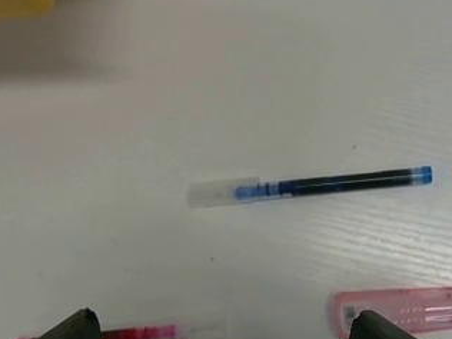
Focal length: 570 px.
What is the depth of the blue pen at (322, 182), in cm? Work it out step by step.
True size ≈ 14.4 cm
Endpoints: (187, 196), (432, 172)
Size in the image = sqrt((432 - 187)^2 + (196 - 172)^2) = 246 px
Depth = focal length * true size / size in the image = 570 * 14.4 / 246 = 33.4 cm
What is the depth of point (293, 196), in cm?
33.2
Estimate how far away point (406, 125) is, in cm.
32.1
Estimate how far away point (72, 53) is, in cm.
37.4
